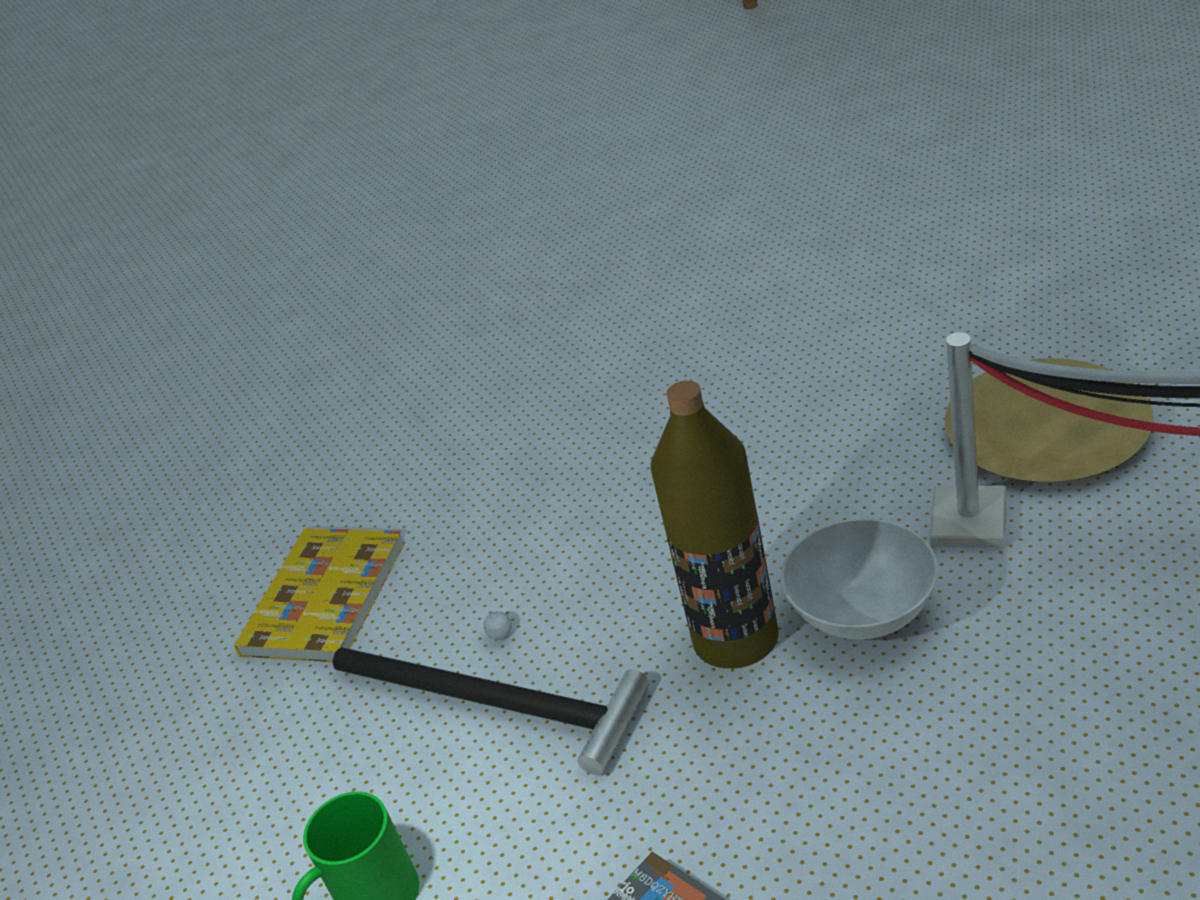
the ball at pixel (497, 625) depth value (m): 1.45
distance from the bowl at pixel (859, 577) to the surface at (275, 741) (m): 0.62
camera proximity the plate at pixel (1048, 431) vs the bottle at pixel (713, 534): bottle
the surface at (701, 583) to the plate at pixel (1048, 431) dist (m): 0.49
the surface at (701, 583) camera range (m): 1.30
